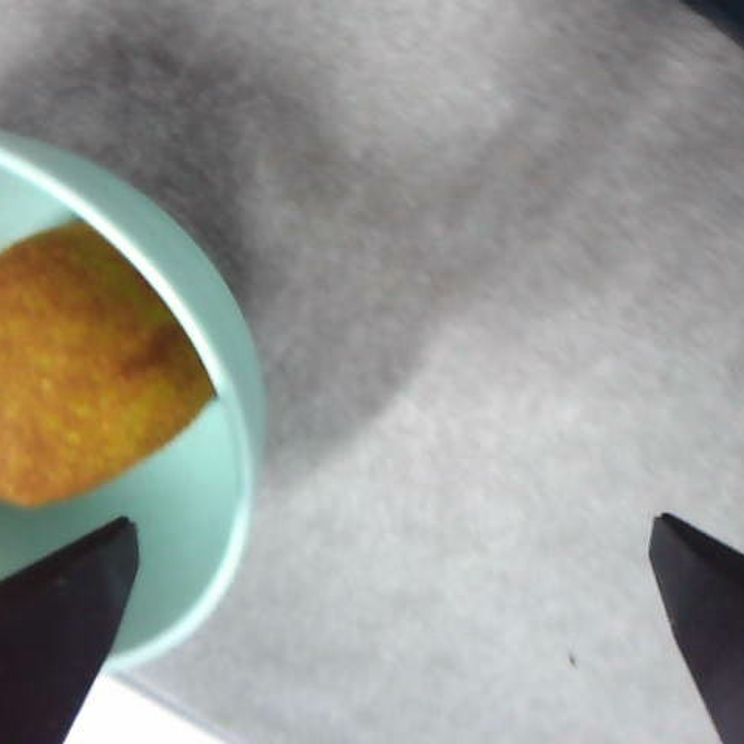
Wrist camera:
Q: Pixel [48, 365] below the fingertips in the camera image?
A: No.
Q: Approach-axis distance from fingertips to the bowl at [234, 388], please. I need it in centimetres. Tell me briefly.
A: Roughly 1.4 cm ahead of the tips.
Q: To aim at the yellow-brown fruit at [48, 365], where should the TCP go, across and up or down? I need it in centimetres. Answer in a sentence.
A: Correction is 7.1 cm to the left and 2.2 cm up.
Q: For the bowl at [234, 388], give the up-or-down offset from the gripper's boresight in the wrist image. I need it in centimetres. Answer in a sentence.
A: The bowl at [234, 388] is 2.3 cm up.
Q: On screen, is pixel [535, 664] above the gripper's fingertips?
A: No.
